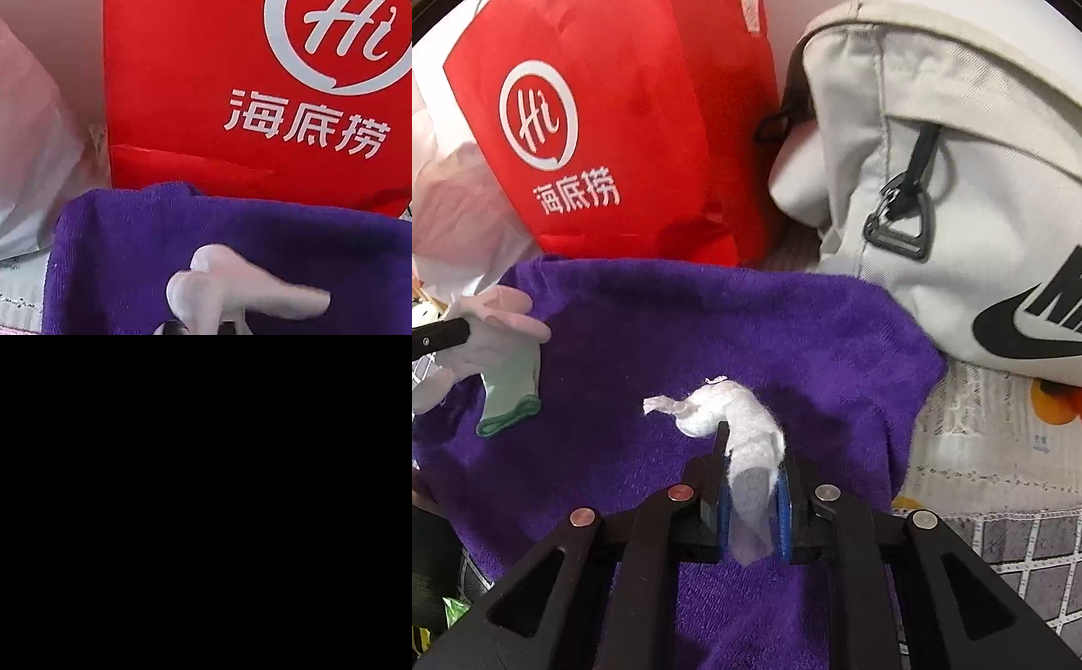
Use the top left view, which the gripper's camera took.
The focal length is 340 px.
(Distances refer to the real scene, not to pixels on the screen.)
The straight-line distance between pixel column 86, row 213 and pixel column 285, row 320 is thirteen centimetres.
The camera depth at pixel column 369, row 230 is twenty-one centimetres.
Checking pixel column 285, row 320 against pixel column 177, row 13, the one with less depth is pixel column 177, row 13.
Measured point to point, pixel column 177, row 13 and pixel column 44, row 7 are fifteen centimetres apart.
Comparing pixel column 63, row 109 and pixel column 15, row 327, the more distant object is pixel column 63, row 109.
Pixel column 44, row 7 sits twenty-two centimetres from the camera.
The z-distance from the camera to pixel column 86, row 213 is eighteen centimetres.
